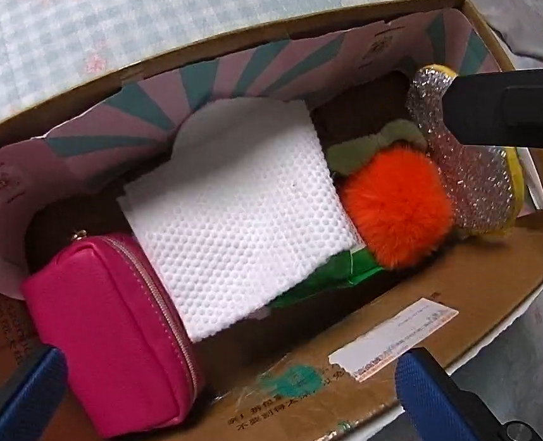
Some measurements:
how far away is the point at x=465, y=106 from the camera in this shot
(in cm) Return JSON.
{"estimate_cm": 9.0}
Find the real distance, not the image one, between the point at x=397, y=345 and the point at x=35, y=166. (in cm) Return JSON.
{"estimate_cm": 19.6}
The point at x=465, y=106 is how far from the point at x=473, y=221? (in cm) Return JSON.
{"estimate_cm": 16.3}
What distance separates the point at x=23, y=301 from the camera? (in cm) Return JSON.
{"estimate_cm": 17.2}
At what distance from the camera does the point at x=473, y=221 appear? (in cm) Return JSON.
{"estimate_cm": 22.9}
